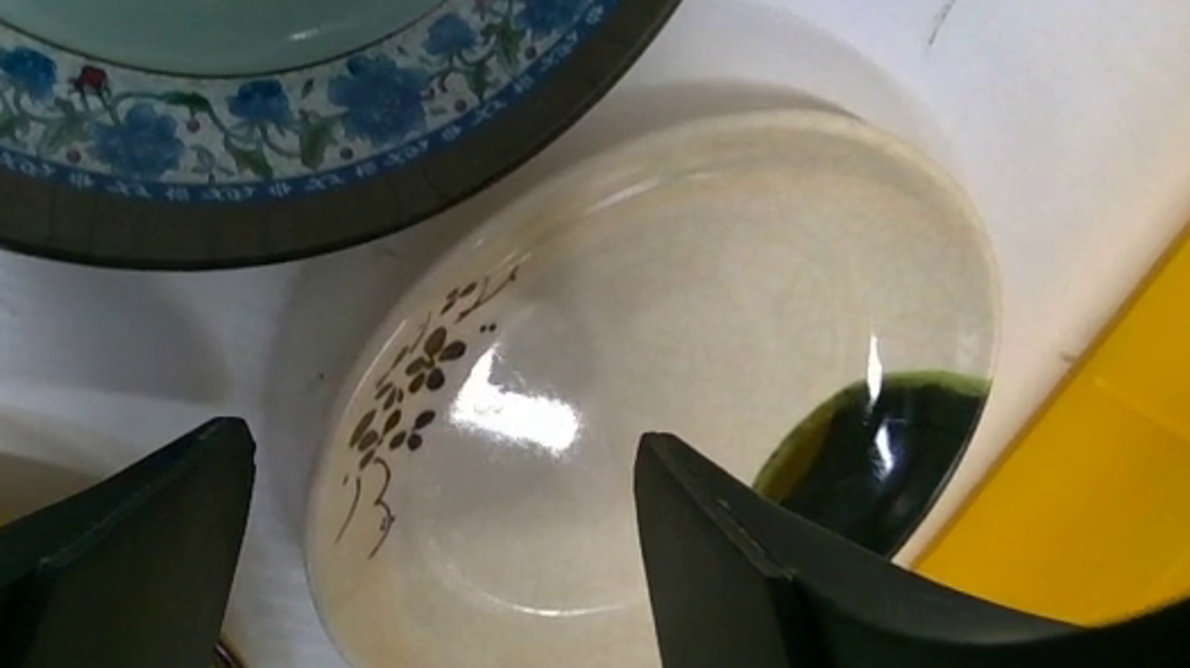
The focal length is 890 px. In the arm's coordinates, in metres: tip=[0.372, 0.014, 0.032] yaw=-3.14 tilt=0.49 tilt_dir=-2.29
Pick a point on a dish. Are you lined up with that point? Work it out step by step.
Dish: pixel (703, 281)
Spot straight below the gripper: (413, 398)
Offset right in the image ≈ 0.060 m
Offset up in the image ≈ 0.013 m
Image right, in the arm's axes = (cos(yaw), sin(yaw)) = (cos(-3.14), sin(-3.14)) = (-1.000, -0.002)
Image up, in the arm's axes = (-sin(yaw), cos(yaw)) = (0.002, -1.000)
Move = offset right × image right + offset up × image up = 0.060 × (-1.000, -0.002) + 0.013 × (0.002, -1.000) = (-0.060, -0.013) m
Target = tip + move = (0.372, 0.014) + (-0.060, -0.013) = (0.312, 0.001) m
Distance to move = √((-0.060)² + (-0.013)²) = 0.061 m
Lined up (within 0.02 m)? 0.061 ≥ 0.02, so no
